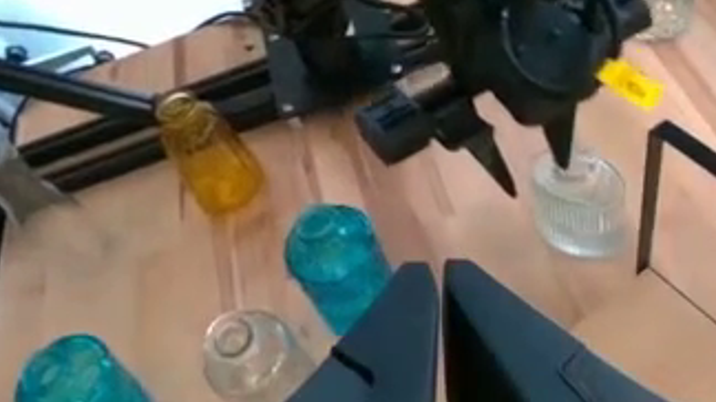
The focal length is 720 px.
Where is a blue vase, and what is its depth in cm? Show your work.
Pixel: (337, 259)
Opposite edges: (303, 287), (375, 235)
Apparent size = √((375 − 303)² + (287 − 235)²) = 89 px
Physical size ≈ 5.9 cm
Depth = focal length × physical size ÷ apparent size = 720 × 5.9 ÷ 89 = 47.7 cm
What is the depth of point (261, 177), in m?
0.648
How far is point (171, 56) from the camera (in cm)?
80.2
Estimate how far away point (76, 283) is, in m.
0.632
